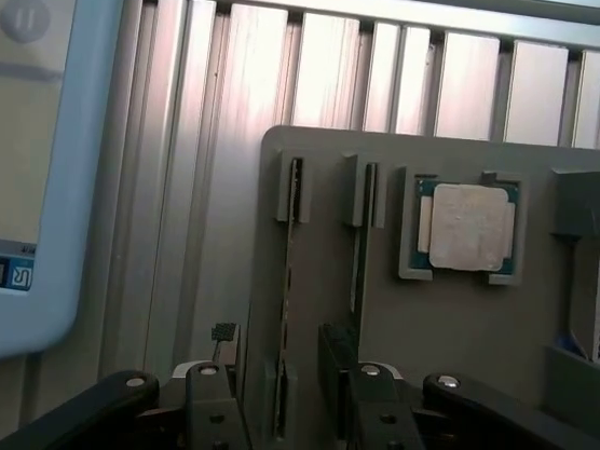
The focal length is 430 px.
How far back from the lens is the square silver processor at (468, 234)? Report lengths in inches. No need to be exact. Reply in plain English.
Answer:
That's 8 in.
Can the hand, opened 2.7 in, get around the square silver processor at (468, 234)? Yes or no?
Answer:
yes
